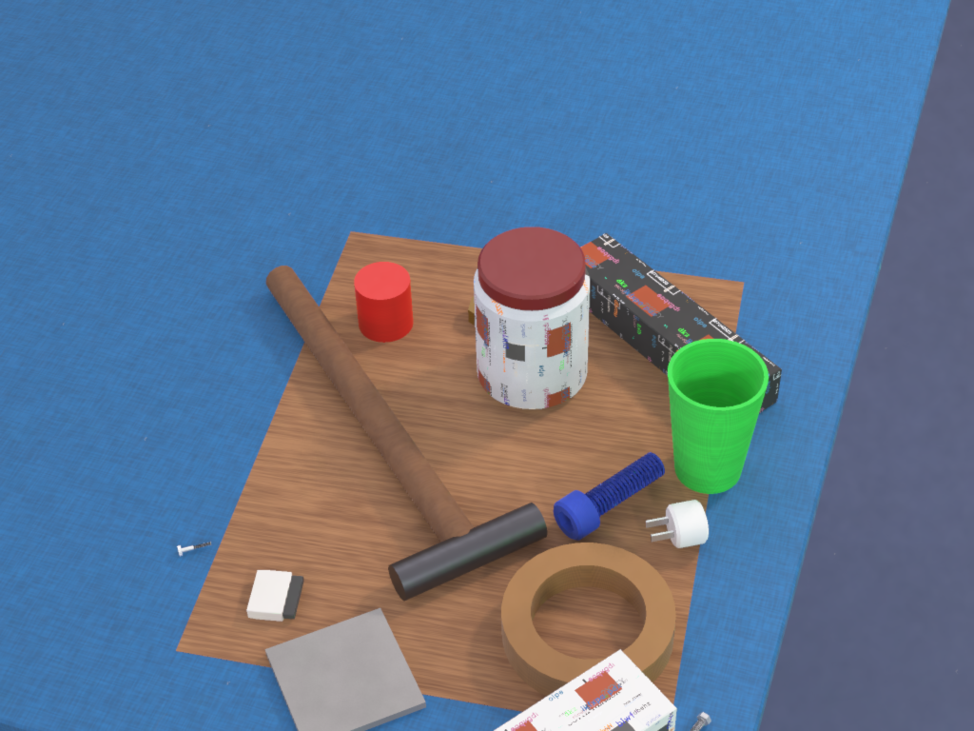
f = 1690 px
Find the depth of the spot at column 553, row 237. Give it in centimeters. A rough figure will do.
123
So how far away from us is the hammer at column 405, row 460 in this picture? Give it in centimeters. A rough figure will do.
121
300 cm — is the spot at column 57, row 142 closer than that to the camera? (yes/no)
Yes.
Is the tile at column 345, row 676 set back farther from the camera than the spot at column 337, row 332? (yes/no)
No.
Tell me the distance between the camera and the plug at column 682, row 524. Give it in centimeters. A rough figure will do.
116
